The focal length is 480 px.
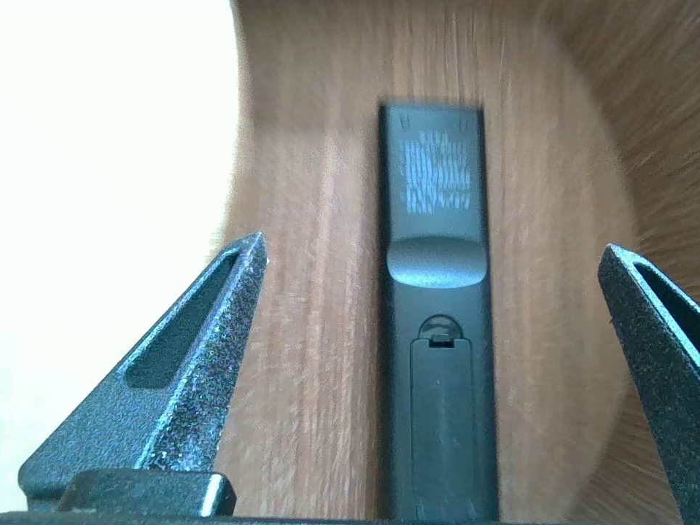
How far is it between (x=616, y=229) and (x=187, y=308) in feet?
0.581

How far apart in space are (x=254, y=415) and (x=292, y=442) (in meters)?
0.018

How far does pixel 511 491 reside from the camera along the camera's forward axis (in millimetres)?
182

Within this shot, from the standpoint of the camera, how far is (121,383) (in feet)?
0.250

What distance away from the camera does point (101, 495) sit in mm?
60

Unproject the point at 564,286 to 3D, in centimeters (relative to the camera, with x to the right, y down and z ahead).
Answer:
(9.0, 1.0, 19.3)

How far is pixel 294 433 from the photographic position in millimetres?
186

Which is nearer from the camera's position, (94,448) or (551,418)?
(94,448)

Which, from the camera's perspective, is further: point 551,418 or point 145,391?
point 551,418

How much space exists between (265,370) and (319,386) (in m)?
0.022

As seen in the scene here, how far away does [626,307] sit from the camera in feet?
0.311

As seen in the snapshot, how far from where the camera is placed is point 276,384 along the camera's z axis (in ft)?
0.620

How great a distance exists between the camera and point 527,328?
0.191 meters

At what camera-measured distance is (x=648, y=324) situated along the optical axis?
0.085 metres

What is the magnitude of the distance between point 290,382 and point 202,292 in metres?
0.100

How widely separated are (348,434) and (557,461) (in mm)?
84

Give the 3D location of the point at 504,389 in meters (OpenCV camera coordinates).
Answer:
(0.063, 0.051, 0.188)

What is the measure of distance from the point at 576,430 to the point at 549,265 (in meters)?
0.068

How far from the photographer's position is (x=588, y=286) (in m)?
0.193

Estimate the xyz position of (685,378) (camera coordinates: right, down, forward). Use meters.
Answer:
(0.055, 0.019, 0.072)
